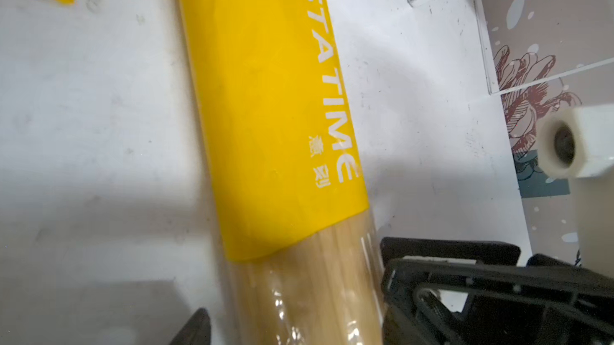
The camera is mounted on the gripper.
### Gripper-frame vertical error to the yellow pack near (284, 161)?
36 millimeters up

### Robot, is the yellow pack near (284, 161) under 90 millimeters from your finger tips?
Yes

